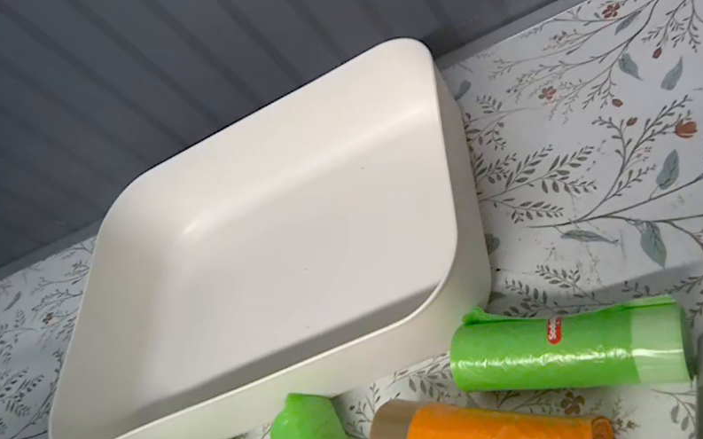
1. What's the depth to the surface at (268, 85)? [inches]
26
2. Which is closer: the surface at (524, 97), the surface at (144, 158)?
surface at (524, 97)
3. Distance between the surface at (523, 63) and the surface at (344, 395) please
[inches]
12
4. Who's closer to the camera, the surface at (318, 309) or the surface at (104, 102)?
surface at (318, 309)
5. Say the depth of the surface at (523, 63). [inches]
21
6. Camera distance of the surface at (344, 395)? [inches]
19
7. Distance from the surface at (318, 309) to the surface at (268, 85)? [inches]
10
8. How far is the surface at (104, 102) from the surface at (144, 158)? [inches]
3
